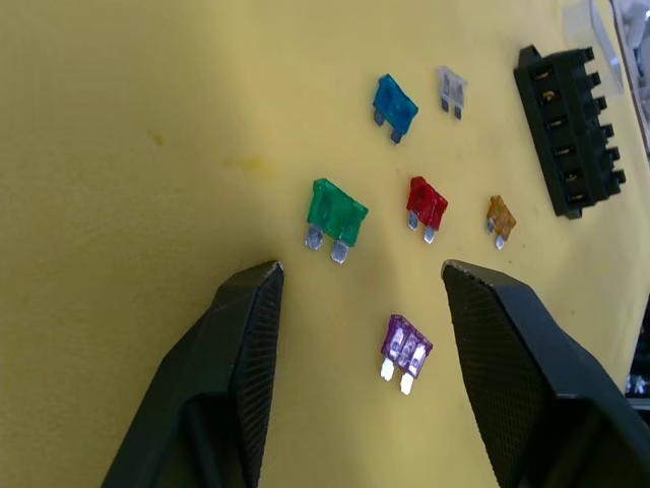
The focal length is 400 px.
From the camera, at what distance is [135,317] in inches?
3.12

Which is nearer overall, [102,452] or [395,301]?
[102,452]

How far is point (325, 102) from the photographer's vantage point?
122 mm

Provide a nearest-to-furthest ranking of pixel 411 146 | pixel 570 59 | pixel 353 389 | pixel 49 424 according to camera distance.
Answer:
pixel 49 424 → pixel 353 389 → pixel 411 146 → pixel 570 59

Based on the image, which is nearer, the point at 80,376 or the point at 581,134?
the point at 80,376

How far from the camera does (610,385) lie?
5.7 cm

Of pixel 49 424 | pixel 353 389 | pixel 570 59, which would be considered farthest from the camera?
pixel 570 59

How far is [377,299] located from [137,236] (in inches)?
2.83

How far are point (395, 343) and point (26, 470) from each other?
0.295ft

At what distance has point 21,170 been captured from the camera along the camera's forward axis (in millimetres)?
71

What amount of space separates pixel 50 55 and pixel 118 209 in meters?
0.032

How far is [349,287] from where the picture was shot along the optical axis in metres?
0.118

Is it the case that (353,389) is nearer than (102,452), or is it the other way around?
(102,452)

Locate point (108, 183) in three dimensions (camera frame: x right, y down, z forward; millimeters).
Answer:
(-43, -12, 80)

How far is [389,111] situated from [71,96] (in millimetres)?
97

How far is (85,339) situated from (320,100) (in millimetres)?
88

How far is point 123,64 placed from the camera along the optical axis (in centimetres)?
8.5

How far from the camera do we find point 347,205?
0.116 meters

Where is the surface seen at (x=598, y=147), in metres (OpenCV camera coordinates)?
(0.164, -0.057, 0.237)

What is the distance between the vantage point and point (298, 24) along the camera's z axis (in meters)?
0.119

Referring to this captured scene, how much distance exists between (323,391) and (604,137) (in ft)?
0.788

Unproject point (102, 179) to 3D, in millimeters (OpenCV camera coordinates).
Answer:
(-44, -13, 79)

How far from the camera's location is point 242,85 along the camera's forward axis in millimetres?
103
